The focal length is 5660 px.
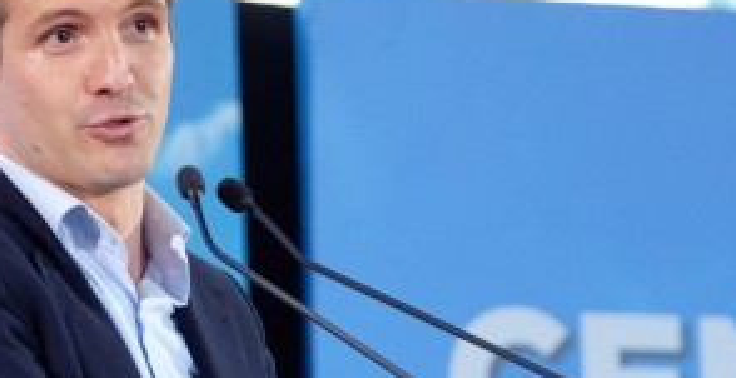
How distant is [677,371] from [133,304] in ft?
11.4

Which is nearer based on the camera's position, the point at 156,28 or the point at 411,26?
the point at 156,28

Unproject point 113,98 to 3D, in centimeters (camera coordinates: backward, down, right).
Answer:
(-525, -8, -24)

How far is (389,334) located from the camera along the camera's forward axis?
8327 millimetres

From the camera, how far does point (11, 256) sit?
16.2 ft

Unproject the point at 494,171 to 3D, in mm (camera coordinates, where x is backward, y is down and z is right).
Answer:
(-8593, -27, 192)

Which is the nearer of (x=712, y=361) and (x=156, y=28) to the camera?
(x=156, y=28)

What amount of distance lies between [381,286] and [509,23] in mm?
572

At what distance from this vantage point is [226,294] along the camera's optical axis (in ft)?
18.6

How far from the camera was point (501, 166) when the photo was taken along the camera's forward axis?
28.2 ft

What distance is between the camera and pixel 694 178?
883 cm

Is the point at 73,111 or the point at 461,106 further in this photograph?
the point at 461,106

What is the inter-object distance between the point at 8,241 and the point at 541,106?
3.74 metres

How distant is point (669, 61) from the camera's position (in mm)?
8847

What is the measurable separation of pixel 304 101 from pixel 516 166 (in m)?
0.37

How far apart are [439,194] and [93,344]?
11.9 ft

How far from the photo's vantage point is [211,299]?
5.56 meters

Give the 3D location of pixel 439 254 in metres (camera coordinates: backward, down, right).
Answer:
(-8.49, 0.10, 0.11)

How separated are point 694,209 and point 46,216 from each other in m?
3.72

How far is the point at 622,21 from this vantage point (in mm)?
8818

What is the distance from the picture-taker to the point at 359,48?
849cm
